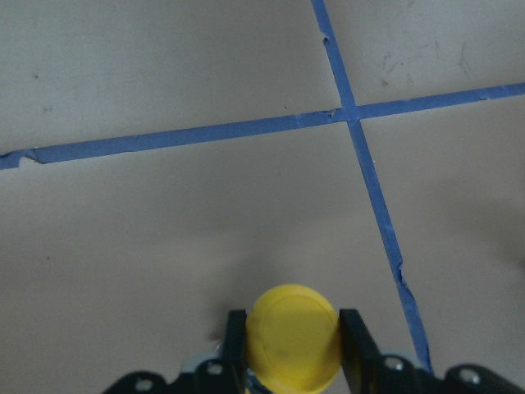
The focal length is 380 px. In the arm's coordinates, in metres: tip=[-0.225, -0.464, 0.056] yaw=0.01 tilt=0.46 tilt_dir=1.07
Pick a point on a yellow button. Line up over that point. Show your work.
Yellow button: at (292, 323)
Going straight down, the gripper lands at: (292, 335)
Error right in the image ≈ -0.006 m
Error up in the image ≈ 0.005 m
Image right, in the arm's axes = (cos(yaw), sin(yaw)) = (cos(0.01), sin(0.01)) = (1.000, 0.010)
Image up, in the arm's axes = (-sin(yaw), cos(yaw)) = (-0.010, 1.000)
Move = error right × image right + error up × image up = -0.006 × (1.000, 0.010) + 0.005 × (-0.010, 1.000) = (-0.006, 0.005) m
New position = tip + move = (-0.225, -0.464) + (-0.006, 0.005) = (-0.231, -0.459) m
Length of the move = √((-0.006)² + 0.005²) = 0.008 m
Lined up before moving (within 0.02 m)? 0.008 < 0.02, so yes
